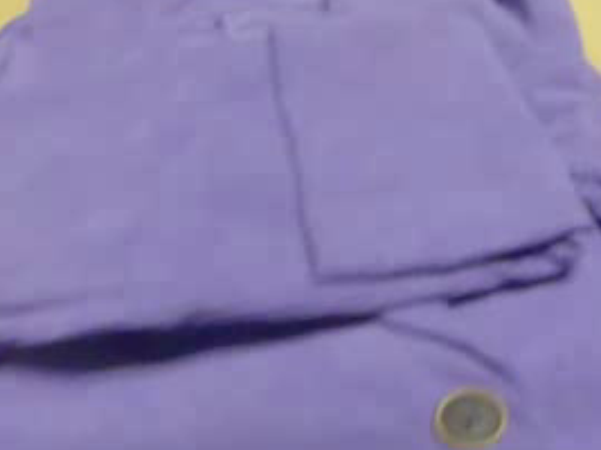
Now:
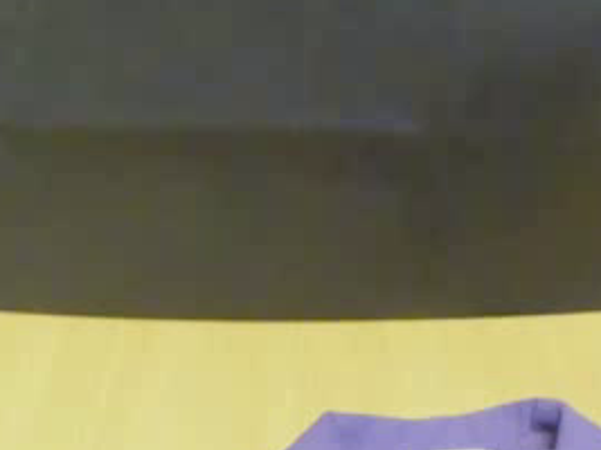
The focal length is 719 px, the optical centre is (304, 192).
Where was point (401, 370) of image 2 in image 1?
out of view
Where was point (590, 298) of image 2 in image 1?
out of view
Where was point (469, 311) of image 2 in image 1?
out of view
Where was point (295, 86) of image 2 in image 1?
out of view
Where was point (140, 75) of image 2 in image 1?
out of view
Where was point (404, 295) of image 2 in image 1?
out of view
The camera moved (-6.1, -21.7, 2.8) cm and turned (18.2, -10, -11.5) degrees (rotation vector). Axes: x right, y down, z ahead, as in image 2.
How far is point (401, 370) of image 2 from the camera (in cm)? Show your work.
Same point in image 1: out of view, so can't triangulate
Depth ≈ 55.1 cm
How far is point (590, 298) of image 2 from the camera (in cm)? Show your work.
Same point in image 1: out of view, so can't triangulate
Depth ≈ 59.5 cm
